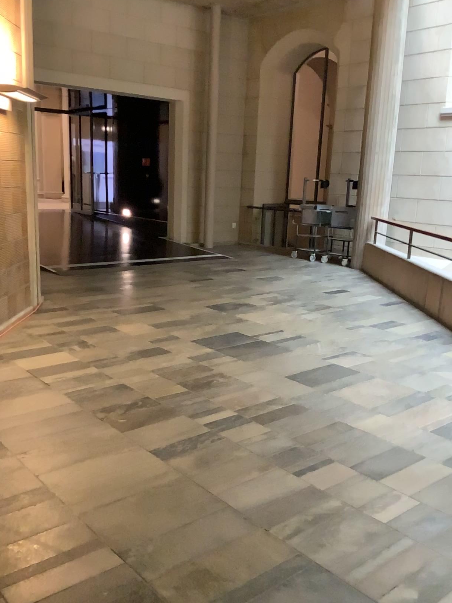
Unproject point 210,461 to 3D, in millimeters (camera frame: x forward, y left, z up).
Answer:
(3169, 80, -860)

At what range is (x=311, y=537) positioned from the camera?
2.53m

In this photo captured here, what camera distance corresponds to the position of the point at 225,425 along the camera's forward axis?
364 centimetres

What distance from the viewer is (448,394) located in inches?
169

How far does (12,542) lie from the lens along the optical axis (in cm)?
241

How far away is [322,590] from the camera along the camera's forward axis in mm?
2209

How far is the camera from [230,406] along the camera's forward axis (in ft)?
13.0

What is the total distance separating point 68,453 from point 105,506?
585 mm

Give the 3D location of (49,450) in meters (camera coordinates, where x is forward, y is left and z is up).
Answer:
(3.21, 0.97, -0.81)

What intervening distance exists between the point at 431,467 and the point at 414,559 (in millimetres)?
872

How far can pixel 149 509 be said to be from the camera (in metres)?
2.70

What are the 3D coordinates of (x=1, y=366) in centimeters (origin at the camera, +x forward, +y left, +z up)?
(451, 172, -50)

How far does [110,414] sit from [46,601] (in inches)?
66.1

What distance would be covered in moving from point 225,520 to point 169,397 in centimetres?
150

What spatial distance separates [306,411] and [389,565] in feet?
5.20

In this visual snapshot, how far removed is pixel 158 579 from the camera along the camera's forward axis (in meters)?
2.23

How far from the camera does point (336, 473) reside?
10.2 ft
